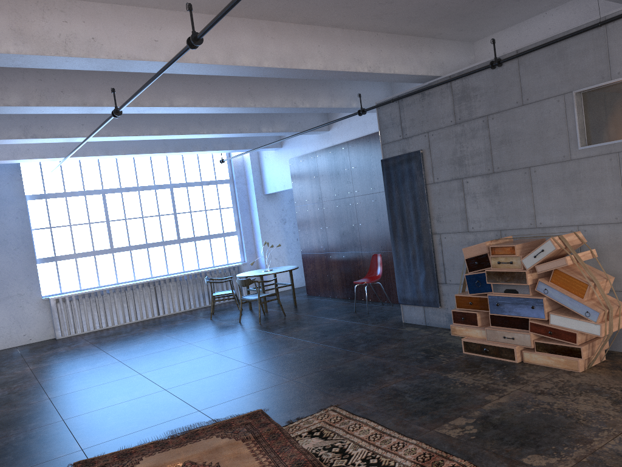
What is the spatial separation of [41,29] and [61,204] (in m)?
7.62

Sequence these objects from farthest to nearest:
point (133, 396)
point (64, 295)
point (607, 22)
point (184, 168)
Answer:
point (184, 168) > point (64, 295) > point (133, 396) > point (607, 22)

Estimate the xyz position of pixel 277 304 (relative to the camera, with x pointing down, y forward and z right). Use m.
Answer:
(1.29, 11.65, -1.22)

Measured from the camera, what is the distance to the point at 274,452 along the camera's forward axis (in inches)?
165

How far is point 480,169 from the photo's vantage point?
21.9 ft

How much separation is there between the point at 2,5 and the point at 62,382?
4935mm

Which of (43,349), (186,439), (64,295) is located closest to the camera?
(186,439)

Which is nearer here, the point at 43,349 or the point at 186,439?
the point at 186,439

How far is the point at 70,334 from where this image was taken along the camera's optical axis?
11177 millimetres

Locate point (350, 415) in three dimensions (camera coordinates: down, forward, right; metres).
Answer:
(1.49, 4.74, 0.15)

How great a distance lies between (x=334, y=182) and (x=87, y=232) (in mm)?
5510

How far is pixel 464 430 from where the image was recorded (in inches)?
164

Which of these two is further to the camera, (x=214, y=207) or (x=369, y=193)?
(x=214, y=207)

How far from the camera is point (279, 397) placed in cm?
553

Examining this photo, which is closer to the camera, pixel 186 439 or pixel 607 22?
pixel 186 439

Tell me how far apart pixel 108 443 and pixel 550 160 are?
208 inches

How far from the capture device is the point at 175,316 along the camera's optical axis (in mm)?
11939

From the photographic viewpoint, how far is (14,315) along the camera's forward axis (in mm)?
10777

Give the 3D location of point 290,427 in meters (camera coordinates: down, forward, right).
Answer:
(1.58, 4.66, -0.38)

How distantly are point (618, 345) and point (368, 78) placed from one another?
4.27 metres

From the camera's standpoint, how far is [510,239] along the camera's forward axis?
6101 mm

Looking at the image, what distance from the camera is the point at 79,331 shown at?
11237 mm

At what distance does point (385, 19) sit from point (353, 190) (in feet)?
14.7
